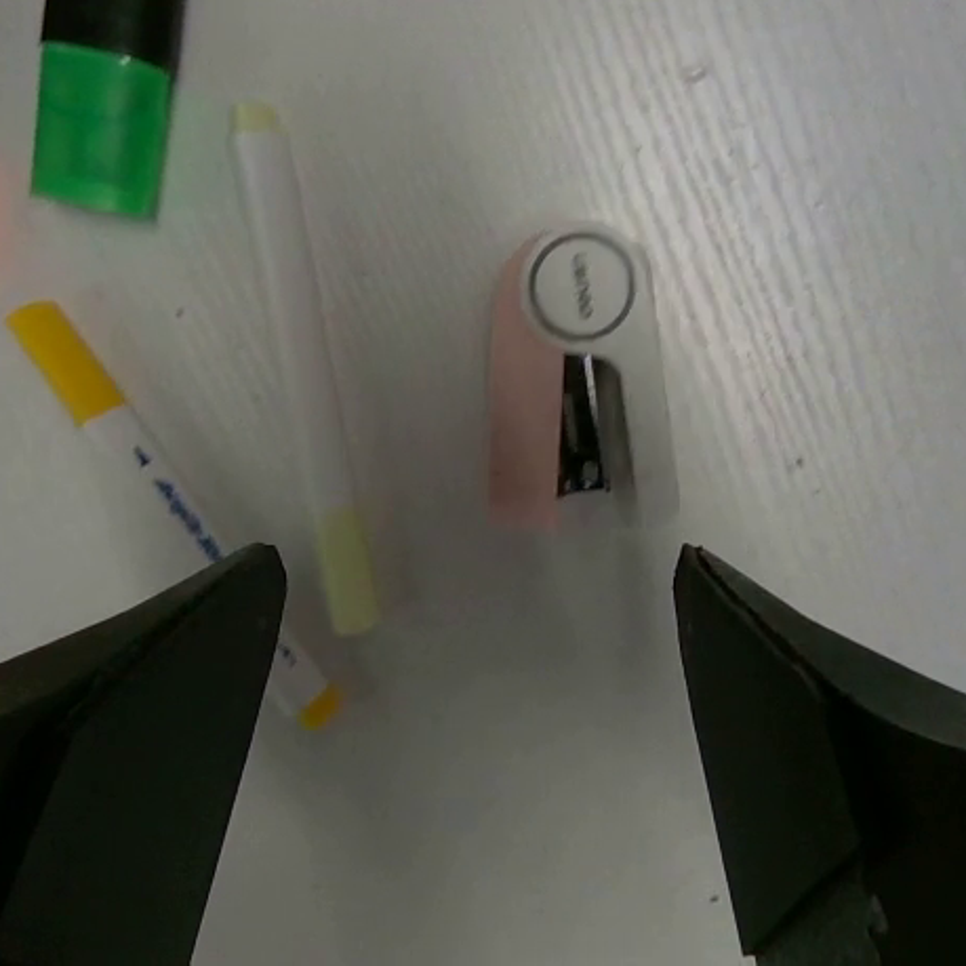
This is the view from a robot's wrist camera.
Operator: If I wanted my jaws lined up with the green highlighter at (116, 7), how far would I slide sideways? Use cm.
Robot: It comes to 7.6 cm to the left.
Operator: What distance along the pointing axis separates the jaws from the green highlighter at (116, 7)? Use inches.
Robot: 3.9 in more.
